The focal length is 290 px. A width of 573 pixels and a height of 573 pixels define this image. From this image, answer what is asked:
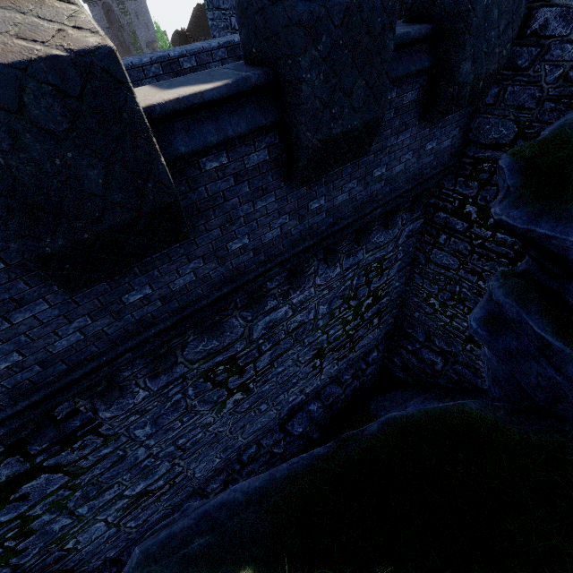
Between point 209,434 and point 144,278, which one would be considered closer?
point 144,278

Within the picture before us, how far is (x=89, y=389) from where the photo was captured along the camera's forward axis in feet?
13.9

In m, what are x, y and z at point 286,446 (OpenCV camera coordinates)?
(0.02, 5.94, 10.64)

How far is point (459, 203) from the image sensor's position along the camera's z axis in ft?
24.1

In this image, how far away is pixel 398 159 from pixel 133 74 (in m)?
5.36

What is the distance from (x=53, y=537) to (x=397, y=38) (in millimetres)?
11233

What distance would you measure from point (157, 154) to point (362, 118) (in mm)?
2576

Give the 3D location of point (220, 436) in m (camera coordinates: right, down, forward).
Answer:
(-1.89, 4.32, 8.25)

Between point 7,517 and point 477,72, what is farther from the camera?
point 7,517

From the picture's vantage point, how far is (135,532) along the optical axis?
8328 millimetres

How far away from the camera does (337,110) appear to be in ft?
11.0

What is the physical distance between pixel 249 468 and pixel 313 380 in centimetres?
379

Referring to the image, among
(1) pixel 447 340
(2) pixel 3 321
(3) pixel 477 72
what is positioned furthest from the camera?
(1) pixel 447 340

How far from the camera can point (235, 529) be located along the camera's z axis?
2898mm

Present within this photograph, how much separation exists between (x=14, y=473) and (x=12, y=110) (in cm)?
570

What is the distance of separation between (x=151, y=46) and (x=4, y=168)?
329 ft

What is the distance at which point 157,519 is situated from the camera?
8.73 meters

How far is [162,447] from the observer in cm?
679

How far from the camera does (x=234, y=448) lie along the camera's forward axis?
30.4 feet

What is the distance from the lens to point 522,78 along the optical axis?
5234mm

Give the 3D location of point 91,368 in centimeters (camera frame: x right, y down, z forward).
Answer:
(-259, 109, 381)

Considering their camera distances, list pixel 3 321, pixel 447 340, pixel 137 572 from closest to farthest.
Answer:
1. pixel 137 572
2. pixel 3 321
3. pixel 447 340

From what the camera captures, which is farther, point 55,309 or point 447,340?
point 447,340
